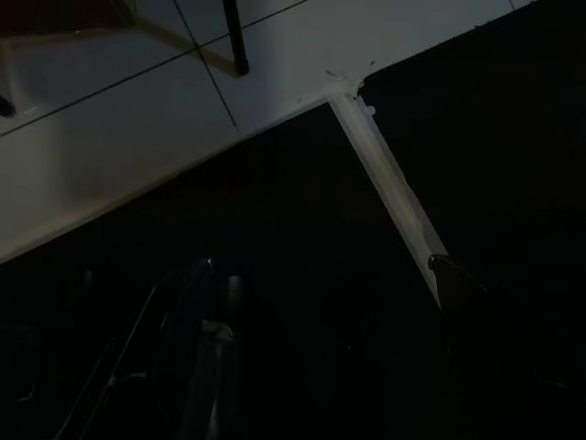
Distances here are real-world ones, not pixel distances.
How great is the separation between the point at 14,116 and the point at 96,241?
0.905 feet

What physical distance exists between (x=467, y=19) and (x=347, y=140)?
0.344 meters

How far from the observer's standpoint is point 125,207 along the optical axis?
2.230 feet

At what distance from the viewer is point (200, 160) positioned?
0.690 meters

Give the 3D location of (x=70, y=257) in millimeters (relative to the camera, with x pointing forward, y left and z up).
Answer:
(672, 406, -69)

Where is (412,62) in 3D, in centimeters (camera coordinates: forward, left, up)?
(71.3, -23.5, 30.8)

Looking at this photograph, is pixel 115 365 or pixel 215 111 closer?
pixel 115 365

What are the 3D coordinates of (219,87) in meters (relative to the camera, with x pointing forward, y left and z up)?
(0.696, 0.140, 0.251)

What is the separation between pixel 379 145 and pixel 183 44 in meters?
0.421

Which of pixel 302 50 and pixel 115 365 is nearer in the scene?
pixel 115 365

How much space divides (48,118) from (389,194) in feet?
2.138

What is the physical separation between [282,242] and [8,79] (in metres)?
0.586

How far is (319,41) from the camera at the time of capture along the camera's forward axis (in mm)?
708

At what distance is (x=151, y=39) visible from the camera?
27.32 inches

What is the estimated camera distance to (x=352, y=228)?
2.270 feet

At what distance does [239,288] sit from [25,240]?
40.0 centimetres

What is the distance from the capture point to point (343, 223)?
69.2cm

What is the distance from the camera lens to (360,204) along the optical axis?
0.695m

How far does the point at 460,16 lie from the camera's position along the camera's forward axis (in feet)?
2.363

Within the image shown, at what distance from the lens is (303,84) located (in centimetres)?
70.3

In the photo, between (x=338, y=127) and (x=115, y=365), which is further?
(x=338, y=127)
